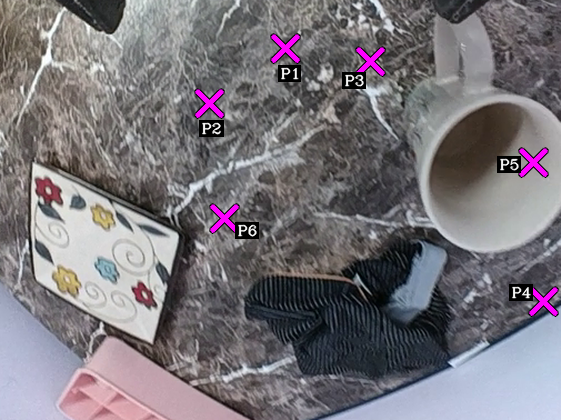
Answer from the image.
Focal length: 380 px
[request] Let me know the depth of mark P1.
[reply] It's 29.7 cm away.
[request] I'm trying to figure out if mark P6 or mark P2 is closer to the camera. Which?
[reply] Mark P2 is nearer.
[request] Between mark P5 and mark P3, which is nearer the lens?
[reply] I'd say mark P5.
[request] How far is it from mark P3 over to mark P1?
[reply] Best guess: 7.1 cm.
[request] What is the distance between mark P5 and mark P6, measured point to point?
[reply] Around 28.5 cm.
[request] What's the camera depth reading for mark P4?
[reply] Roughly 37.0 cm.
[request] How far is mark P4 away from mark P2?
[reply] Best guess: 43.1 cm.
